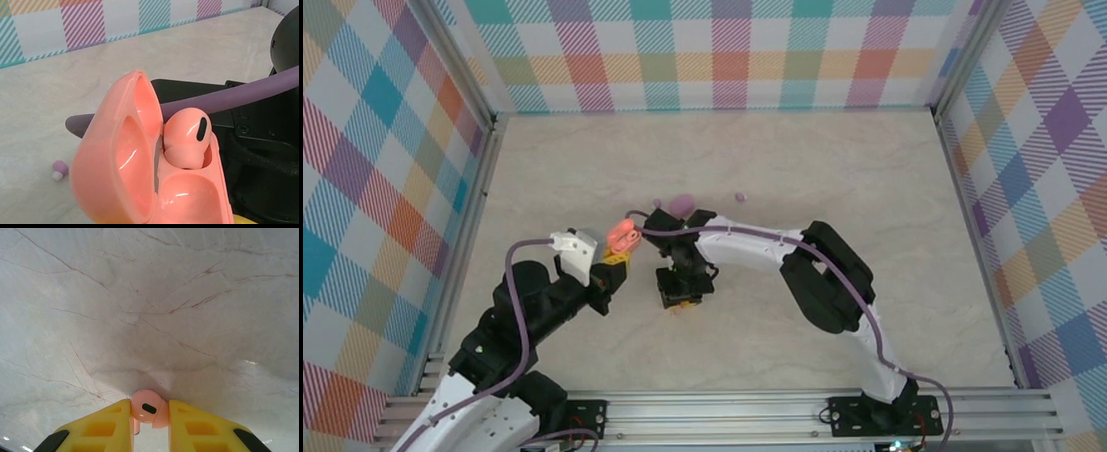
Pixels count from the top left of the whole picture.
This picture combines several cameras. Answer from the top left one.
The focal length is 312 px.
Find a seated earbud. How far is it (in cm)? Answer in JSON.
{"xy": [187, 137], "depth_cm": 9.2}
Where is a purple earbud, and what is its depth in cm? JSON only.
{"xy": [58, 171], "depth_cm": 38.9}
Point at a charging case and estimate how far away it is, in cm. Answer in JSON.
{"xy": [187, 222], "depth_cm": 7.7}
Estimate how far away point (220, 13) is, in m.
0.879
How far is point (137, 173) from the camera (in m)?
0.074
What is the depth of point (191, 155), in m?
0.091
